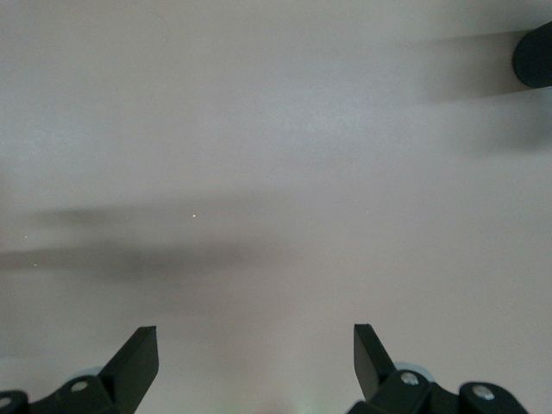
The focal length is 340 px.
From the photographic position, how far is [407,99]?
1.877 ft

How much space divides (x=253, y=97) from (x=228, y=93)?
42 mm

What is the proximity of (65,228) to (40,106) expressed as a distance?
0.22 m

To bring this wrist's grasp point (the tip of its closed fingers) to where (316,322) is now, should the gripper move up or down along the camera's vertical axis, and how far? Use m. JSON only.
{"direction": "down", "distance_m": 0.159}

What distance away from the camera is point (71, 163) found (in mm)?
590

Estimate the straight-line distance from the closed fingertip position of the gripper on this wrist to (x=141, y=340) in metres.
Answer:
0.05

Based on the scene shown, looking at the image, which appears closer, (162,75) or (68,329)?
(162,75)

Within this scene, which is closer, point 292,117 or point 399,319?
point 292,117

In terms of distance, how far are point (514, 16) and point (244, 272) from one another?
2.083ft

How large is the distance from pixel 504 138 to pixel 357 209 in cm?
28.4

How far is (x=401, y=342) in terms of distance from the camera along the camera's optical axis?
2.127 ft

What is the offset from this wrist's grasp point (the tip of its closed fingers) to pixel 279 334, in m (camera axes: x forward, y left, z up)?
(0.481, -0.012, -0.184)

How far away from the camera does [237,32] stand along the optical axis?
555mm

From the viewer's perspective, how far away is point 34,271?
0.62m

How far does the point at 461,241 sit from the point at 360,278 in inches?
7.78

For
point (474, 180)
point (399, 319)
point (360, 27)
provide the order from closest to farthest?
point (360, 27) < point (474, 180) < point (399, 319)

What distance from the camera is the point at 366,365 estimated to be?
0.14 meters

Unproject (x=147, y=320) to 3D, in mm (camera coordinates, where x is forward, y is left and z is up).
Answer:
(640, 253, -216)

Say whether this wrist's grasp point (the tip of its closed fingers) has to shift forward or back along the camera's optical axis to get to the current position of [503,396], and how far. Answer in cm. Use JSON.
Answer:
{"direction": "back", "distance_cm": 7.3}

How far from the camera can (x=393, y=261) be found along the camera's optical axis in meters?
0.62

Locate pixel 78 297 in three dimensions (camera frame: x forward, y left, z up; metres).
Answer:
(0.632, 0.382, -0.171)

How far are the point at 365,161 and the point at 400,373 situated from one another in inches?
20.18

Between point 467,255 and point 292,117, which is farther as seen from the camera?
point 467,255

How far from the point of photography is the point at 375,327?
2.109 ft

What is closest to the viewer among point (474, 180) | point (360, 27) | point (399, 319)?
point (360, 27)

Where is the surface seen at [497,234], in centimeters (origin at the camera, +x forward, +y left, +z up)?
(61.2, -40.5, -4.8)

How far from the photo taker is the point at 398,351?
2.137ft
